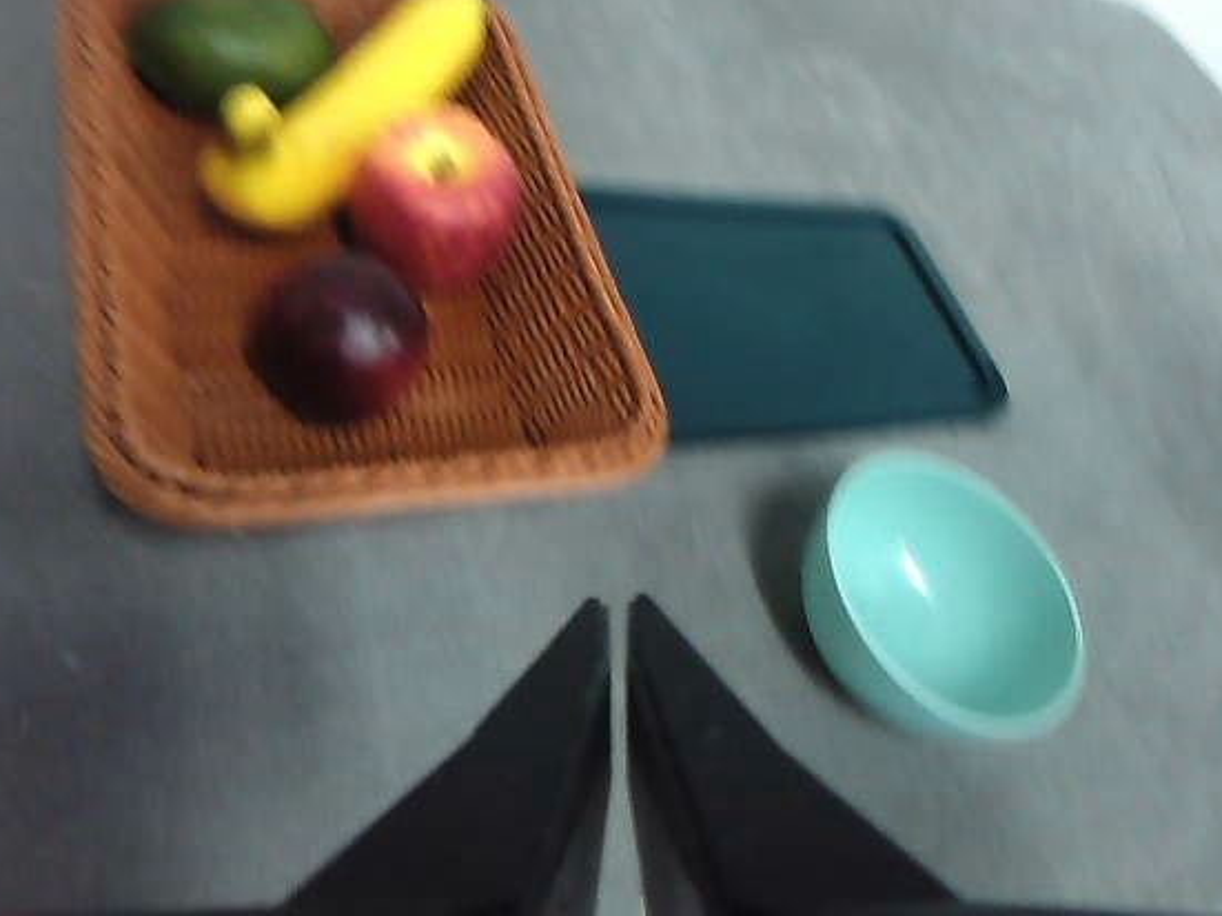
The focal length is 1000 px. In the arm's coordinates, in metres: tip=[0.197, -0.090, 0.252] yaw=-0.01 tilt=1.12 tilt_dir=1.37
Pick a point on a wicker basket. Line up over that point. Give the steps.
Wicker basket: at (163, 404)
Where the gripper would land: below the image
Error right in the image: about -0.092 m
Error up in the image: about 0.161 m
Image right, in the arm's axes = (cos(yaw), sin(yaw)) = (cos(-0.01), sin(-0.01)) = (1.000, -0.010)
Image up, in the arm's axes = (-sin(yaw), cos(yaw)) = (0.010, 1.000)
Move = error right * image right + error up * image up = -0.092 * (1.000, -0.010) + 0.161 * (0.010, 1.000) = (-0.090, 0.162) m
Target = tip + move = (0.197, -0.090) + (-0.090, 0.162) = (0.107, 0.072) m
Distance to move = sqrt((-0.090)^2 + 0.162^2) = 0.185 m
Lined up to begin with (within 0.02 m)? 0.185 >= 0.02, so no
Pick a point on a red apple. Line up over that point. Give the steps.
Red apple: at (433, 194)
Where the gripper would land: below the image
Error right in the image: about -0.022 m
Error up in the image: about 0.256 m
Image right, in the arm's axes = (cos(yaw), sin(yaw)) = (cos(-0.01), sin(-0.01)) = (1.000, -0.010)
Image up, in the arm's axes = (-sin(yaw), cos(yaw)) = (0.010, 1.000)
Move = error right * image right + error up * image up = -0.022 * (1.000, -0.010) + 0.256 * (0.010, 1.000) = (-0.019, 0.256) m
Target = tip + move = (0.197, -0.090) + (-0.019, 0.256) = (0.178, 0.166) m
Distance to move = sqrt((-0.019)^2 + 0.256^2) = 0.257 m
Lined up to begin with (within 0.02 m)? 0.257 >= 0.02, so no
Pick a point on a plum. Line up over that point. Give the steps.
Plum: at (344, 333)
Where the gripper would land: below the image
Error right in the image: about -0.041 m
Error up in the image: about 0.185 m
Image right, in the arm's axes = (cos(yaw), sin(yaw)) = (cos(-0.01), sin(-0.01)) = (1.000, -0.010)
Image up, in the arm's axes = (-sin(yaw), cos(yaw)) = (0.010, 1.000)
Move = error right * image right + error up * image up = -0.041 * (1.000, -0.010) + 0.185 * (0.010, 1.000) = (-0.039, 0.185) m
Target = tip + move = (0.197, -0.090) + (-0.039, 0.185) = (0.158, 0.095) m
Distance to move = sqrt((-0.039)^2 + 0.185^2) = 0.189 m
Lined up to begin with (within 0.02 m)? 0.189 >= 0.02, so no
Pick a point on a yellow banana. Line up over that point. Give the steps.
Yellow banana: at (349, 96)
Where the gripper would land: below the image
Error right in the image: about -0.062 m
Error up in the image: about 0.314 m
Image right, in the arm's axes = (cos(yaw), sin(yaw)) = (cos(-0.01), sin(-0.01)) = (1.000, -0.010)
Image up, in the arm's axes = (-sin(yaw), cos(yaw)) = (0.010, 1.000)
Move = error right * image right + error up * image up = -0.062 * (1.000, -0.010) + 0.314 * (0.010, 1.000) = (-0.059, 0.315) m
Target = tip + move = (0.197, -0.090) + (-0.059, 0.315) = (0.138, 0.225) m
Distance to move = sqrt((-0.059)^2 + 0.315^2) = 0.320 m
Lined up to begin with (within 0.02 m)? 0.320 >= 0.02, so no
